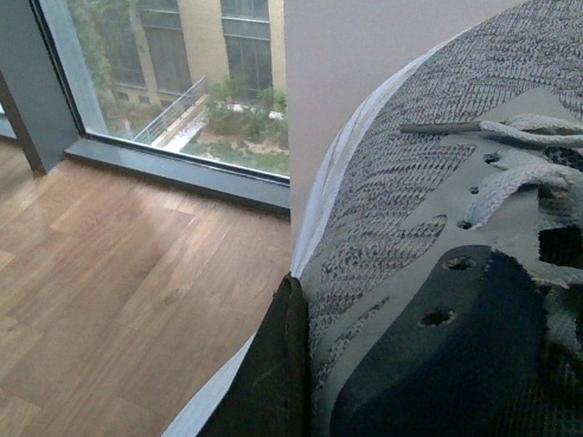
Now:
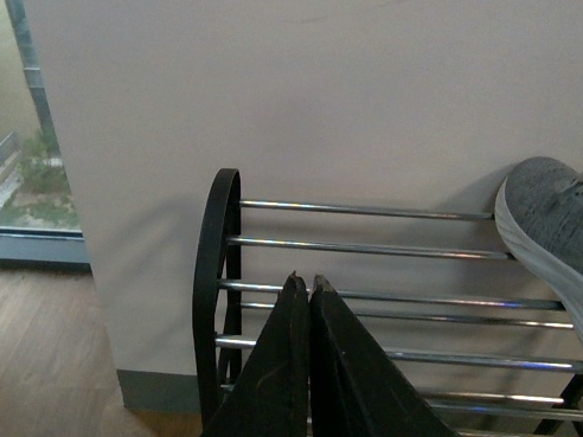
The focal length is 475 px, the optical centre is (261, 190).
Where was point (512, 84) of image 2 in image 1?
out of view
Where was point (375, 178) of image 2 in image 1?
hidden
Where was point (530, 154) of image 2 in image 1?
out of view
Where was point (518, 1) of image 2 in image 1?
out of view
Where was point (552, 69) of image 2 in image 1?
out of view
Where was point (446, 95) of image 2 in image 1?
out of view
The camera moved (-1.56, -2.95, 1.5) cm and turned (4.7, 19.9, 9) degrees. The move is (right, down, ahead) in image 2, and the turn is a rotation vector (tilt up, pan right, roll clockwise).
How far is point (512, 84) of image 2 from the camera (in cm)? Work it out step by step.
Same point in image 1: out of view, so can't triangulate
Depth by eye ≈ 43.3 cm
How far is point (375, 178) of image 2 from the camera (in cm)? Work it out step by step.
Same point in image 1: hidden, so can't triangulate
Depth by eye ≈ 49.8 cm
